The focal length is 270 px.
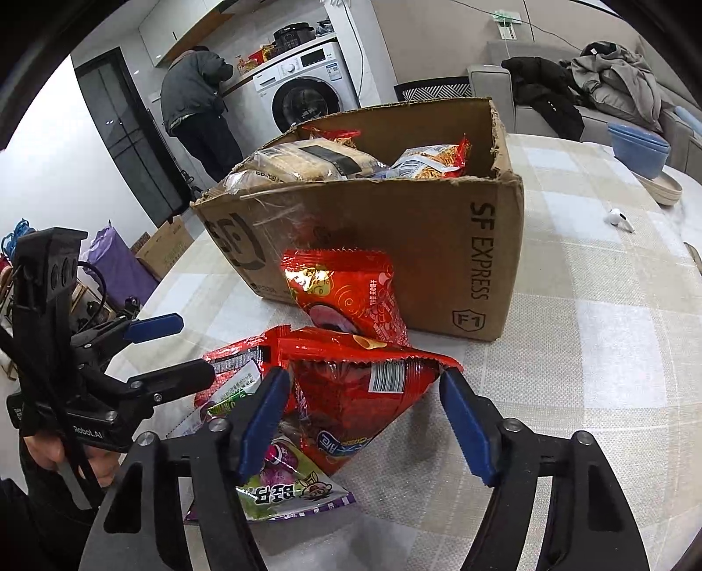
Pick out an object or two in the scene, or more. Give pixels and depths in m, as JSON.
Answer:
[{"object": "purple candy bag", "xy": [285, 483], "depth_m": 0.102}, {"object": "red chip bag", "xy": [364, 395], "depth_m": 0.095}, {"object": "cardboard box", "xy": [395, 246], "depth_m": 0.113}]

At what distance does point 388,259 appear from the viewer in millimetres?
117

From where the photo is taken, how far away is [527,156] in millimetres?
282

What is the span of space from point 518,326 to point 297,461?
14.5 centimetres

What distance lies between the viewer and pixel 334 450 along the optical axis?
104 millimetres

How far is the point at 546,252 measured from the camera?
0.173 meters

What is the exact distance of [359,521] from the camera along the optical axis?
0.334 feet

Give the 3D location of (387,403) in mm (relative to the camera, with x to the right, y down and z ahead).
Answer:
(9, 38, 99)

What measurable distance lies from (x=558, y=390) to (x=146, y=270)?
5.508ft

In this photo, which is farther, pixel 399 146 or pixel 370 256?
pixel 399 146

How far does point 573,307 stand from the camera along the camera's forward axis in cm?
14.0

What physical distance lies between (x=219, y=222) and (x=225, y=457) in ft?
0.470

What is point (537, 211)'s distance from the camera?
0.673ft

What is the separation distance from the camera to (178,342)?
0.227m

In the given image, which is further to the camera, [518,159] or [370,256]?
[518,159]

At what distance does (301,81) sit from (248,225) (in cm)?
168.2

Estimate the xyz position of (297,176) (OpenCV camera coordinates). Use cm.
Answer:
(-3.6, -7.0, 13.2)

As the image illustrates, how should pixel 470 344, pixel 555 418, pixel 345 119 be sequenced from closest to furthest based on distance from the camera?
1. pixel 555 418
2. pixel 470 344
3. pixel 345 119
